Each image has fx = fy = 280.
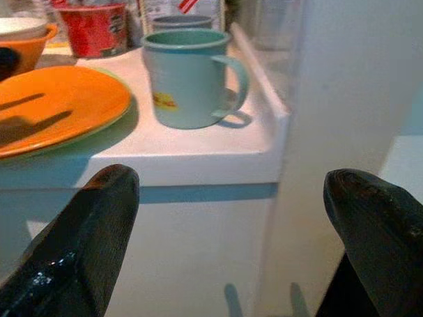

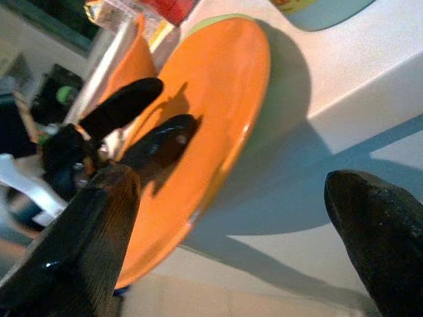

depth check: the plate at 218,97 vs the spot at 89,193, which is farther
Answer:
The plate at 218,97.
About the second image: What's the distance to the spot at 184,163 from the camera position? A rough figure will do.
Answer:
7 inches.
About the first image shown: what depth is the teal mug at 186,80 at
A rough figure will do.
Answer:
10 inches.
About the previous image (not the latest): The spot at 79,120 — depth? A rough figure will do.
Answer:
10 inches.
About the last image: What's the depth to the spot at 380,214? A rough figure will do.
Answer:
3 inches.
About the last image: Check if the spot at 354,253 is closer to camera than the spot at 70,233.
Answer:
No.
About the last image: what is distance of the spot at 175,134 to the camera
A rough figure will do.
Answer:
7 inches.
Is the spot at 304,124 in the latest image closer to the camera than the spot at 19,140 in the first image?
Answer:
Yes.
